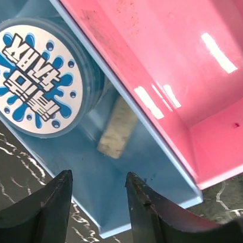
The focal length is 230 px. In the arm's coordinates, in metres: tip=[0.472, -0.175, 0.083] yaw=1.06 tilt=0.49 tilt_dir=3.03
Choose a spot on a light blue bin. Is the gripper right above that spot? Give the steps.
Light blue bin: pixel (72, 157)
Where the gripper would land: (112, 144)
Offset right in the image ≈ -0.025 m
Offset up in the image ≈ -0.002 m
Image right, in the arm's axes = (cos(yaw), sin(yaw)) = (cos(1.06), sin(1.06)) = (0.489, 0.872)
Image up, in the arm's axes = (-sin(yaw), cos(yaw)) = (-0.872, 0.489)
Move = offset right × image right + offset up × image up = -0.025 × (0.489, 0.872) + (-0.002) × (-0.872, 0.489) = (-0.010, -0.023) m
Target = tip + move = (0.472, -0.175) + (-0.010, -0.023) = (0.462, -0.198) m
Length of the move = √((-0.010)² + (-0.023)²) = 0.025 m
Lined up (within 0.02 m)? 0.025 ≥ 0.02, so no
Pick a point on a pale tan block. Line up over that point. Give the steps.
Pale tan block: pixel (116, 134)
Where the gripper would land: (112, 144)
Offset right in the image ≈ 0.004 m
Offset up in the image ≈ 0.009 m
Image right, in the arm's axes = (cos(yaw), sin(yaw)) = (cos(1.06), sin(1.06)) = (0.489, 0.872)
Image up, in the arm's axes = (-sin(yaw), cos(yaw)) = (-0.872, 0.489)
Move = offset right × image right + offset up × image up = 0.004 × (0.489, 0.872) + 0.009 × (-0.872, 0.489) = (-0.006, 0.008) m
Target = tip + move = (0.472, -0.175) + (-0.006, 0.008) = (0.466, -0.167) m
Length of the move = √((-0.006)² + 0.008²) = 0.010 m
Lined up to begin with (within 0.02 m)? 0.010 < 0.02, so yes
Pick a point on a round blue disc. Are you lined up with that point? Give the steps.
Round blue disc: pixel (33, 83)
Where the gripper would land: (112, 144)
Offset right in the image ≈ -0.034 m
Offset up in the image ≈ 0.058 m
Image right, in the arm's axes = (cos(yaw), sin(yaw)) = (cos(1.06), sin(1.06)) = (0.489, 0.872)
Image up, in the arm's axes = (-sin(yaw), cos(yaw)) = (-0.872, 0.489)
Move = offset right × image right + offset up × image up = -0.034 × (0.489, 0.872) + 0.058 × (-0.872, 0.489) = (-0.067, -0.001) m
Target = tip + move = (0.472, -0.175) + (-0.067, -0.001) = (0.405, -0.176) m
Length of the move = √((-0.067)² + (-0.001)²) = 0.067 m
Lined up (within 0.02 m)? 0.067 ≥ 0.02, so no
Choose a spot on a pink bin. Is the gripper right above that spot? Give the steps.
Pink bin: pixel (179, 71)
Where the gripper would land: (112, 144)
Offset right in the image ≈ 0.047 m
Offset up in the image ≈ 0.059 m
Image right, in the arm's axes = (cos(yaw), sin(yaw)) = (cos(1.06), sin(1.06)) = (0.489, 0.872)
Image up, in the arm's axes = (-sin(yaw), cos(yaw)) = (-0.872, 0.489)
Move = offset right × image right + offset up × image up = 0.047 × (0.489, 0.872) + 0.059 × (-0.872, 0.489) = (-0.028, 0.070) m
Target = tip + move = (0.472, -0.175) + (-0.028, 0.070) = (0.444, -0.105) m
Length of the move = √((-0.028)² + 0.070²) = 0.075 m
Lined up (within 0.02 m)? 0.075 ≥ 0.02, so no
